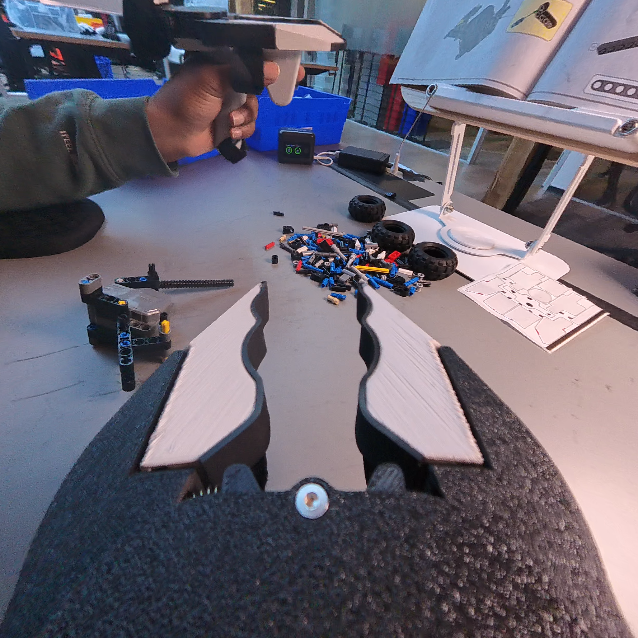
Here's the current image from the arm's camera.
Operator: Tell me which of the blue bin located at (298, 116) and the spot at pixel (493, 362) sits nearer to the lens.
Robot: spot at pixel (493, 362)
Operator: What is the depth value of the grey table located at (194, 209)? (in centimeters) Number only.
Robot: 40.7
Operator: Could you check which is nearer to the camera, the black power brick located at (364, 159) or the spot at pixel (82, 369)?
Robot: spot at pixel (82, 369)
Operator: How much farther off is the sticker sheet located at (529, 303) than the spot at pixel (168, 414)? (in centimeters) Number only.
Robot: 24.9
Operator: Say how far the grey table located at (194, 209) is from the blue bin located at (298, 116). (in centimeters) Number only.
Robot: 41.8
Operator: distance the sticker sheet located at (529, 303) and the spot at pixel (344, 136)
(in centimeters) Number only.
Robot: 453.2
Operator: From the spot at pixel (82, 369), how far is the spot at pixel (5, 127)? (in centimeters) Number only.
Robot: 25.3
